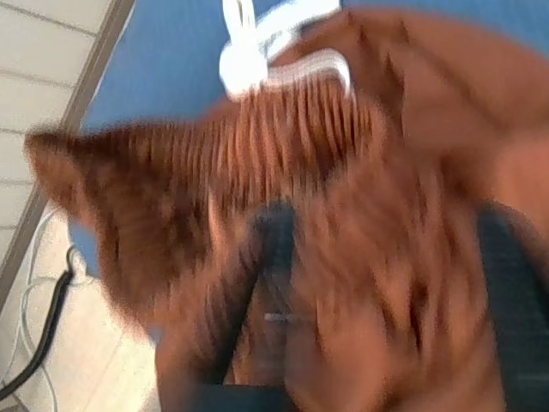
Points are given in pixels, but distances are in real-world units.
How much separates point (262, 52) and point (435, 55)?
93 mm

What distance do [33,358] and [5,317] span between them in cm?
14.6

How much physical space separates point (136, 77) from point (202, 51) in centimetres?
7.2

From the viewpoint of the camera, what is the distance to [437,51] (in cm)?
22.8

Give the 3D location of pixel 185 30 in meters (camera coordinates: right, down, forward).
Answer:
(-0.052, -0.105, 0.343)

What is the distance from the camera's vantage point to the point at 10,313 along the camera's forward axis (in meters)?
1.515

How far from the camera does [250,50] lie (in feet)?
0.945

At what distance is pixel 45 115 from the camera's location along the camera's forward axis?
1247mm

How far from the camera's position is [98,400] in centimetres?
135.7

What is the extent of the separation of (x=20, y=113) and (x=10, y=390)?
29.59 inches

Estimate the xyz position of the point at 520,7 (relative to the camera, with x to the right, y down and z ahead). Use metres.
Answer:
(0.111, -0.090, 0.240)

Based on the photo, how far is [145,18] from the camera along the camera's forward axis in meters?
0.375

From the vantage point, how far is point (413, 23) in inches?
9.35

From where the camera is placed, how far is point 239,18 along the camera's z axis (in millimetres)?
304

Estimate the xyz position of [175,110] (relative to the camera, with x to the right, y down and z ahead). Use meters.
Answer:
(-0.059, -0.058, 0.348)

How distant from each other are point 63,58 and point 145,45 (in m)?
0.881

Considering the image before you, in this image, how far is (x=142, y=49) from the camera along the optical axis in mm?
377
